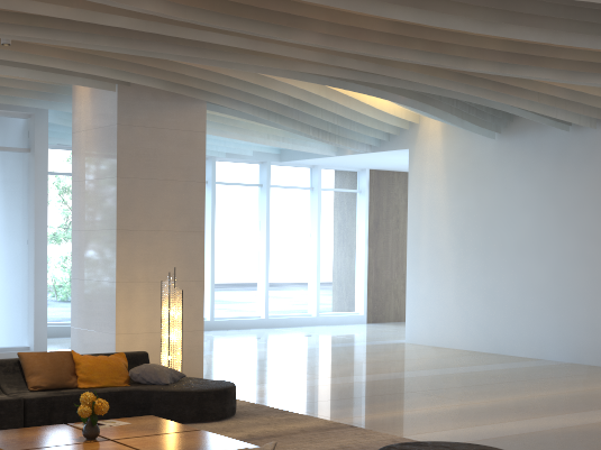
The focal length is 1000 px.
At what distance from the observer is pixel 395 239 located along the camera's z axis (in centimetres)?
2319

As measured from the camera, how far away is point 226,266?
20.6m

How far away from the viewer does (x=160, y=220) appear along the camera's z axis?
479 inches

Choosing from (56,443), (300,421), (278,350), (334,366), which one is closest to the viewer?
(56,443)

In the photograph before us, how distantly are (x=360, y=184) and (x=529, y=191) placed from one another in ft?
23.7

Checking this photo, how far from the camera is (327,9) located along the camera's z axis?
882 cm

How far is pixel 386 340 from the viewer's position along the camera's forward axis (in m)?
18.4

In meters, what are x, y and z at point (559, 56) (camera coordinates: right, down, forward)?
(2.65, -1.71, 10.43)

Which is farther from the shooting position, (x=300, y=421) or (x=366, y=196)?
(x=366, y=196)

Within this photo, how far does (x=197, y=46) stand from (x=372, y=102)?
6528 millimetres

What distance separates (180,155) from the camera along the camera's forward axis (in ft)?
40.5

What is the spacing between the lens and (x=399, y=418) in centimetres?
990

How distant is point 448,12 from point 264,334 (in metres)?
11.8

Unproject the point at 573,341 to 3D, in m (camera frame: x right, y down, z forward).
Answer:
(4.13, 1.78, 15.18)

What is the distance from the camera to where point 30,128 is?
13.9 meters

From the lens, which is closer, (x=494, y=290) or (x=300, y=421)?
(x=300, y=421)

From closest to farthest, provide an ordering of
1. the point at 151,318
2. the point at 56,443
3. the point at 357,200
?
the point at 56,443, the point at 151,318, the point at 357,200

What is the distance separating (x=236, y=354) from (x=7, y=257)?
156 inches

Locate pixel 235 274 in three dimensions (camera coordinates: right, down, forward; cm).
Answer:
(-136, 103, 2070)

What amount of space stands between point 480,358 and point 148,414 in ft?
25.1

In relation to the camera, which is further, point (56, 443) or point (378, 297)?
point (378, 297)

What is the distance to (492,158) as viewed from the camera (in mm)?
16576

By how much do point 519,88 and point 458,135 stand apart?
4.66 meters
